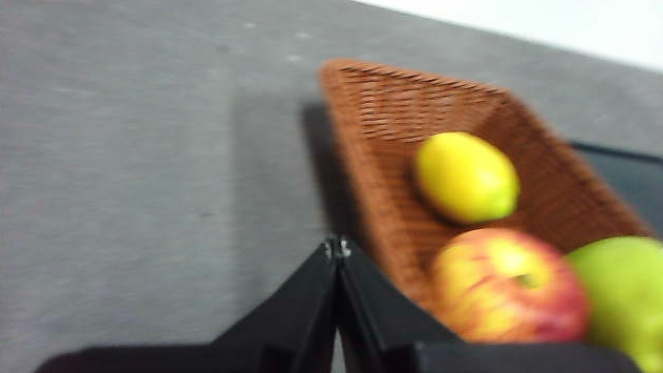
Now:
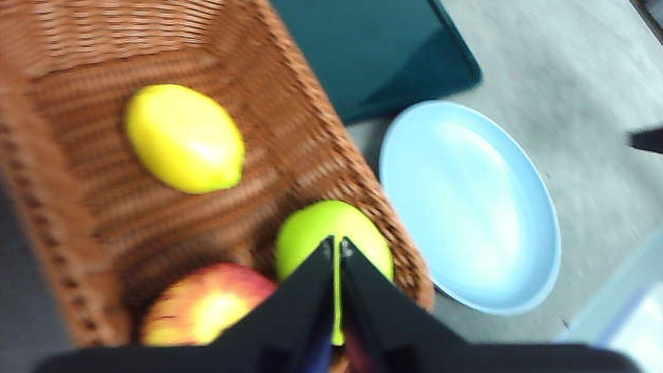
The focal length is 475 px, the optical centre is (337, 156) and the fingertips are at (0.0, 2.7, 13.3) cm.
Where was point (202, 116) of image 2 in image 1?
[483, 156]
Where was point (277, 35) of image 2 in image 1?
[541, 130]
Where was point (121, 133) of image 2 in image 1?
[409, 182]
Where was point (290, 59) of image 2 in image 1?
[552, 145]
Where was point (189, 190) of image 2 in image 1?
[465, 217]
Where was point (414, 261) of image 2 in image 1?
out of view
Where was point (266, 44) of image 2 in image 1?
[530, 141]
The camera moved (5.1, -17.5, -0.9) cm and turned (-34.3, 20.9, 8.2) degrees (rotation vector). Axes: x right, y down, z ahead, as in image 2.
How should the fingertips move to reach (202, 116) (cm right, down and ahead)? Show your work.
Same point in image 1: (483, 156)
Lens distortion: small
With the camera's turn undone = (483, 156) rotated by (34.3, -20.9, -8.2) degrees = (287, -175)
Disparity in y = -175 - 116 = -291 px
Pixels from centre = -175 - 156 = -331 px
Depth = (focal length * move down - pixels from centre * move ahead) / disparity = (475 * (-17.5) - (-331) * (-0.9)) / (-291) = (-8312.5 - 297.9) / (-291) = -8610.4 / (-291) = 29.6 cm
Right of the camera = (x - centre x) * depth / focal length = (202 - 337) * 29.6 / 475 = -8.4 cm
Down from the camera = (y - centre y) * depth / focal length = (116 - 156) * 29.6 / 475 = -2.5 cm
From the fingertips = (right, down, depth) - fingertips = (-8.4, -2.5, 29.6) - (0.0, 2.7, 13.3) = (-8.4, -5.2, 16.3) cm
Would the fingertips close on that exact spot? no
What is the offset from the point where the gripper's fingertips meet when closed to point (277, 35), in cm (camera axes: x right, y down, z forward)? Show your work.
Same point in image 1: (541, 130)
Lens distortion: small
With the camera's turn undone = (541, 130) rotated by (34.3, -20.9, -8.2) degrees = (349, -214)
Disparity in y = -214 - 35 = -249 px
Pixels from centre = -214 - 156 = -370 px
Depth = (focal length * move down - pixels from centre * move ahead) / disparity = (475 * (-17.5) - (-370) * (-0.9)) / (-249) = (-8312.5 - 333) / (-249) = -8645.5 / (-249) = 34.7 cm
Right of the camera = (x - centre x) * depth / focal length = (277 - 337) * 34.7 / 475 = -4.4 cm
Down from the camera = (y - centre y) * depth / focal length = (35 - 156) * 34.7 / 475 = -8.8 cm
From the fingertips = (right, down, depth) - fingertips = (-4.4, -8.8, 34.7) - (0.0, 2.7, 13.3) = (-4.4, -11.5, 21.4) cm
Would the fingertips close on that exact spot? no
